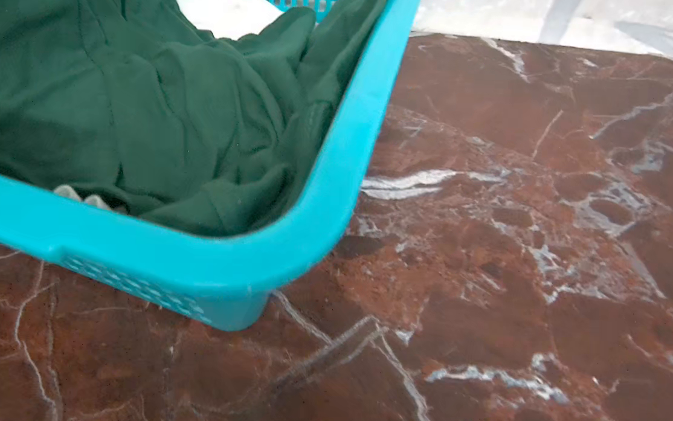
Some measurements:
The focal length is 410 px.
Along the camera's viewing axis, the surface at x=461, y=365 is 0.194m out.
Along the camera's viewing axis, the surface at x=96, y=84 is 0.219m out.
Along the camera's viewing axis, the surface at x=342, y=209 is 0.104m out.
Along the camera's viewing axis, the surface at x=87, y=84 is 0.217m out.
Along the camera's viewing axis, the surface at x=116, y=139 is 0.208m out.
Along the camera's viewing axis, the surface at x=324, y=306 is 0.204m out.
